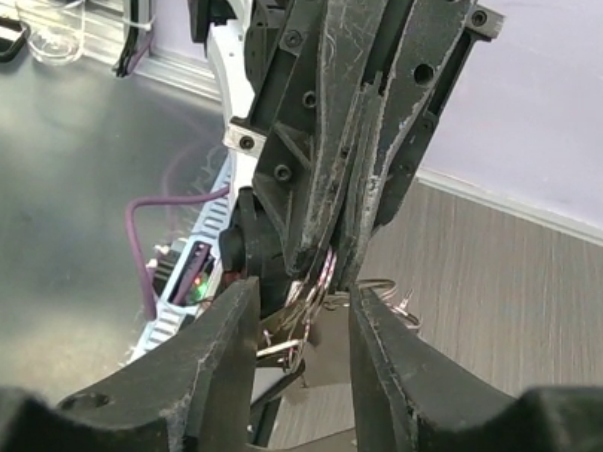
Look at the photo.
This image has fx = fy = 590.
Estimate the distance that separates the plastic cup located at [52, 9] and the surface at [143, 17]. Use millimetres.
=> 126 millimetres
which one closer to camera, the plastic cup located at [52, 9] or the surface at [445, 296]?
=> The surface at [445, 296]
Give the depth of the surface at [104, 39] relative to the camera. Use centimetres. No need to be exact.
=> 77 centimetres
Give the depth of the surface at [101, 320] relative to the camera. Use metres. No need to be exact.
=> 0.54 metres
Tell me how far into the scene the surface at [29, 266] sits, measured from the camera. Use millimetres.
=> 556 millimetres
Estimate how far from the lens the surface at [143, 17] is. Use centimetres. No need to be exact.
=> 72 centimetres
